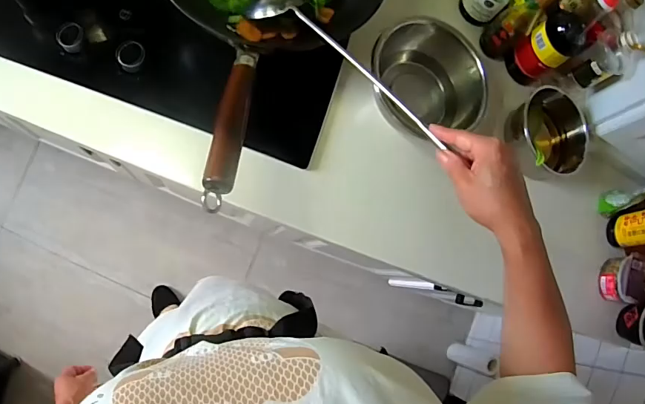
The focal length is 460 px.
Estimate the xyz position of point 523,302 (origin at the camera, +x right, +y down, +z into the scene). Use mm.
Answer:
(187, 92, 383)

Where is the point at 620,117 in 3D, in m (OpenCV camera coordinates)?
(0.558, -0.132, 0.694)

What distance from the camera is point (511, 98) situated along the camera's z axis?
2.468ft

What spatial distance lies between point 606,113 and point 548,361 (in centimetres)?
53.3

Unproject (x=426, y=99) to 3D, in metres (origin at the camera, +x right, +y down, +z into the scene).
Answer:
(0.173, -0.159, 0.716)

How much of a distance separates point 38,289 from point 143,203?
445 mm

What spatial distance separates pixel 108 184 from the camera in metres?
1.248

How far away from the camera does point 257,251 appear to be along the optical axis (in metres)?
1.354

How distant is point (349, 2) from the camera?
63.5cm

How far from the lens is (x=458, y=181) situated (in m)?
0.414

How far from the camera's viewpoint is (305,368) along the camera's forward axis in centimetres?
29.9

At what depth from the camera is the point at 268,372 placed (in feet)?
0.974

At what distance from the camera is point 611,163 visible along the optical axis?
738 millimetres

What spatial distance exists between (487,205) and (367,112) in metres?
0.354

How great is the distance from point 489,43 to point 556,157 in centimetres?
23.7

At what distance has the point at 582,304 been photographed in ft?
2.534
